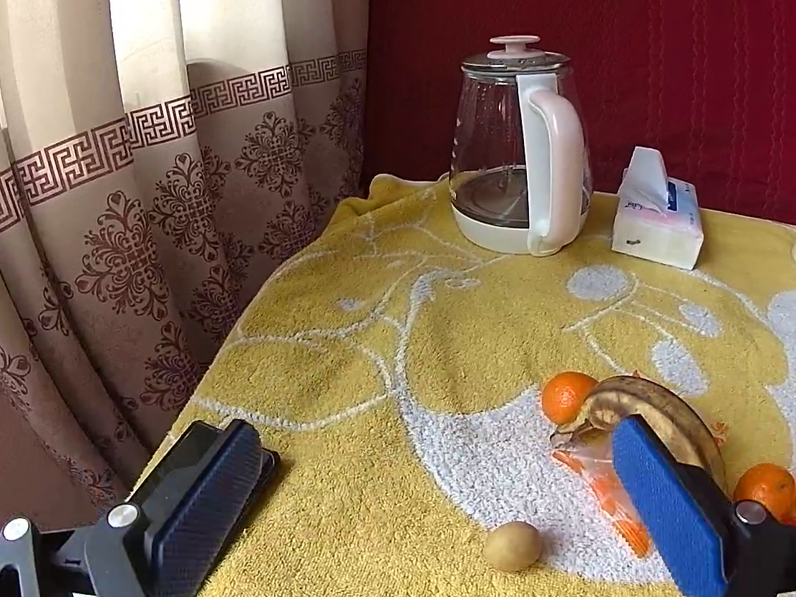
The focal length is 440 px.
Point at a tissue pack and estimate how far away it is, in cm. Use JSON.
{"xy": [655, 225], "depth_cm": 38.9}
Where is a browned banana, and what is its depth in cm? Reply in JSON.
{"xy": [663, 407], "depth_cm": 17.6}
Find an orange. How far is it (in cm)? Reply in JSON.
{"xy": [568, 396], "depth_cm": 24.3}
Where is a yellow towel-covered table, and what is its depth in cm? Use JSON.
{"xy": [369, 368], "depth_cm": 30.7}
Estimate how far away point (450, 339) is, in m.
0.33
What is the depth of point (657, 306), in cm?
34.1
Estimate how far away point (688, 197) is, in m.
0.42
